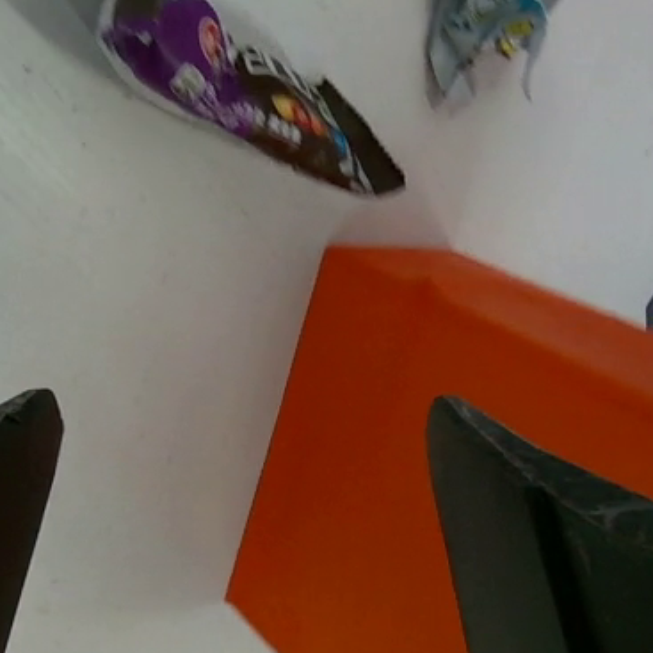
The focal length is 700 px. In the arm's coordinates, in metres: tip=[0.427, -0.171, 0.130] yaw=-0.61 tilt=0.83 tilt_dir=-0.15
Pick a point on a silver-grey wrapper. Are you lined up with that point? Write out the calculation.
Silver-grey wrapper: pixel (491, 2)
Spot straight below the gripper: (1, 247)
Gap right in the picture ≈ 0.224 m
Gap up in the picture ≈ 0.054 m
Picture right, in the arm's axes = (cos(yaw), sin(yaw)) = (cos(-0.61), sin(-0.61)) = (0.820, -0.573)
Picture up, in the arm's axes = (-sin(yaw), cos(yaw)) = (0.573, 0.820)
Move = gap right × picture right + gap up × picture up = 0.224 × (0.820, -0.573) + 0.054 × (0.573, 0.820) = (0.215, -0.084) m
Target = tip + move = (0.427, -0.171) + (0.215, -0.084) = (0.642, -0.255) m
Length of the move = √(0.215² + (-0.084)²) = 0.231 m
Lined up (within 0.02 m)? 0.231 ≥ 0.02, so no
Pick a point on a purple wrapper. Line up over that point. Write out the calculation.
Purple wrapper: pixel (242, 79)
Spot straight below the gripper: (1, 247)
Gap right in the picture ≈ 0.065 m
Gap up in the picture ≈ 0.047 m
Picture right, in the arm's axes = (cos(yaw), sin(yaw)) = (cos(-0.61), sin(-0.61)) = (0.820, -0.573)
Picture up, in the arm's axes = (-sin(yaw), cos(yaw)) = (0.573, 0.820)
Move = gap right × picture right + gap up × picture up = 0.065 × (0.820, -0.573) + 0.047 × (0.573, 0.820) = (0.080, 0.001) m
Target = tip + move = (0.427, -0.171) + (0.080, 0.001) = (0.507, -0.170) m
Length of the move = √(0.080² + 0.001²) = 0.080 m
Lined up to begin with (within 0.02 m)? 0.080 ≥ 0.02, so no
